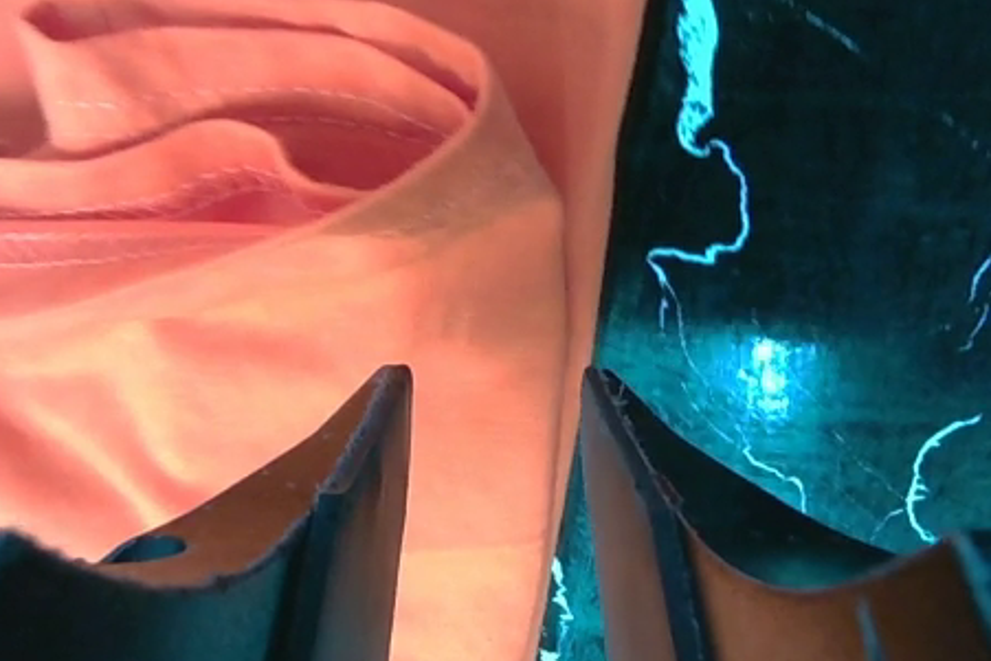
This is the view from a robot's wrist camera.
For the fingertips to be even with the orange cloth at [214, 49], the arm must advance 3.6cm.
